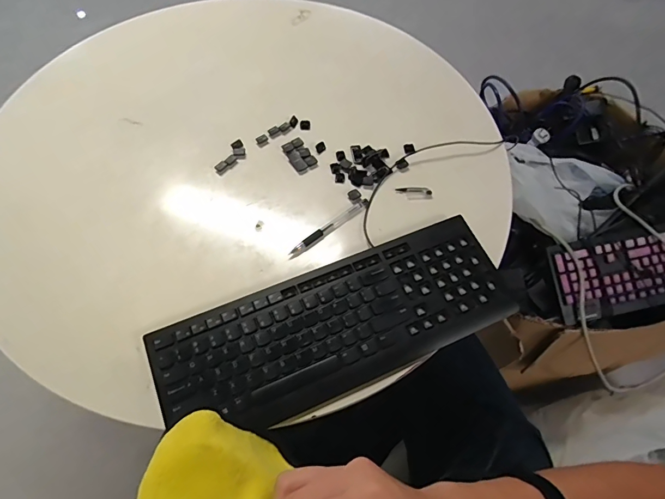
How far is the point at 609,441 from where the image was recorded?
0.86m

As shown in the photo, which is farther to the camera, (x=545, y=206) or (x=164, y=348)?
(x=545, y=206)

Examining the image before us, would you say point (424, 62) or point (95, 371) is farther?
point (424, 62)

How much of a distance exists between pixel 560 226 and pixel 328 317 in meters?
0.53

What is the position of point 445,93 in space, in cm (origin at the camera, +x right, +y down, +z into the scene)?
(19.9, -27.6, 73.8)

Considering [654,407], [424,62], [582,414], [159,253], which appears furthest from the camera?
[582,414]

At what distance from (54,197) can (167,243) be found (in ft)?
0.57

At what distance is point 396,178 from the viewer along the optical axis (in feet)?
1.99

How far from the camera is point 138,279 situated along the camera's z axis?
51.7 centimetres

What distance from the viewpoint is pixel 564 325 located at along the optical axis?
757mm

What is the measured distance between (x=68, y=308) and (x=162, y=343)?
131 millimetres

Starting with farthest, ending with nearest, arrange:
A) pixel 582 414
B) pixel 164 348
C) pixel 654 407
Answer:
pixel 582 414 → pixel 654 407 → pixel 164 348

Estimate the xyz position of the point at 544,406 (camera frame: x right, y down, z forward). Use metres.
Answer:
(0.539, 0.399, 1.057)

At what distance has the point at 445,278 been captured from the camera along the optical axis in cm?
52.0

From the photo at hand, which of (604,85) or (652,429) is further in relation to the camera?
(604,85)

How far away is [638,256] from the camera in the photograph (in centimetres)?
77.5

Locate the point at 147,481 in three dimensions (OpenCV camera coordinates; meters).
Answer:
(-0.133, 0.168, 0.301)

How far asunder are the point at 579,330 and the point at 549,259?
0.451ft

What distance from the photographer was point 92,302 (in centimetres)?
49.7

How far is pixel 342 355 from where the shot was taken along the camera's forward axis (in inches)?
18.31

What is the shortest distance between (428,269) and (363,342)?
12.8 centimetres

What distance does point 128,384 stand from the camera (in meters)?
0.46

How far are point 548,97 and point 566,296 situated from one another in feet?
1.89
